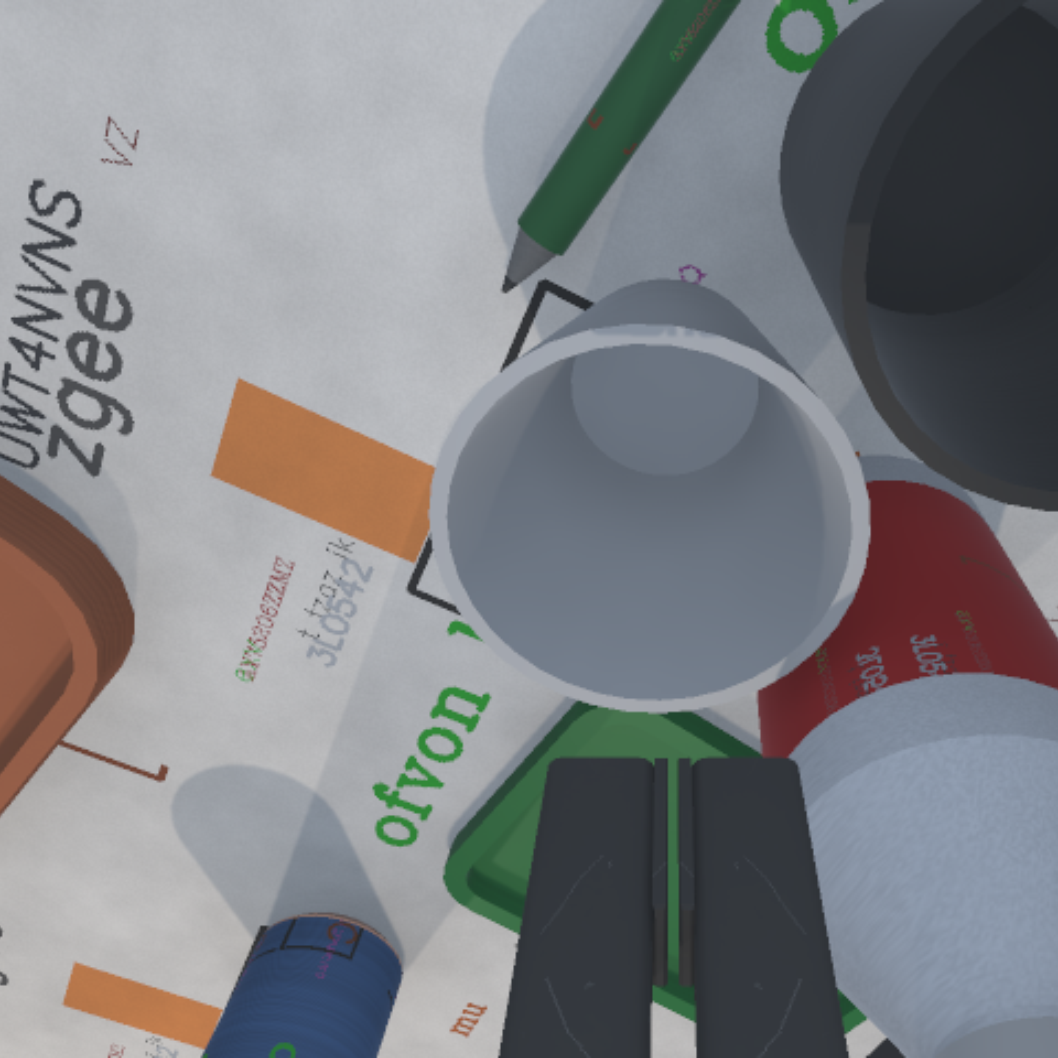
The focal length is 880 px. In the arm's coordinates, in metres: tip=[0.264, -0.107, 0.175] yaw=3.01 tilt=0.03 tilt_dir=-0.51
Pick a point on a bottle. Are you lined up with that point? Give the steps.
Bottle: pixel (968, 801)
Spot straight below the gripper: (688, 383)
Gap right in the picture ≈ 0.043 m
Gap up in the picture ≈ -0.026 m
Picture right, in the arm's axes = (cos(yaw), sin(yaw)) = (cos(3.01), sin(3.01)) = (-0.991, 0.131)
Picture up, in the arm's axes = (-sin(yaw), cos(yaw)) = (-0.131, -0.991)
Move = gap right * picture right + gap up * picture up = 0.043 * (-0.991, 0.131) + (-0.026) * (-0.131, -0.991) = (-0.039, 0.031) m
Goal = tip + move = (0.264, -0.107) + (-0.039, 0.031) = (0.225, -0.076) m
Distance to move = sqrt((-0.039)^2 + 0.031^2) = 0.050 m
Lined up (within 0.02 m)? 0.050 >= 0.02, so no
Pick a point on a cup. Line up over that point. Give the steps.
Cup: pixel (651, 508)
Spot straight below the gripper: (688, 383)
Gap right in the picture ≈ -0.009 m
Gap up in the picture ≈ -0.026 m
Picture right, in the arm's axes = (cos(yaw), sin(yaw)) = (cos(3.01), sin(3.01)) = (-0.991, 0.131)
Picture up, in the arm's axes = (-sin(yaw), cos(yaw)) = (-0.131, -0.991)
Move = gap right * picture right + gap up * picture up = -0.009 * (-0.991, 0.131) + (-0.026) * (-0.131, -0.991) = (0.012, 0.025) m
Goal = tip + move = (0.264, -0.107) + (0.012, 0.025) = (0.276, -0.082) m
Distance to move = sqrt(0.012^2 + 0.025^2) = 0.028 m
Already lined up (within 0.02 m)? 0.028 >= 0.02, so no
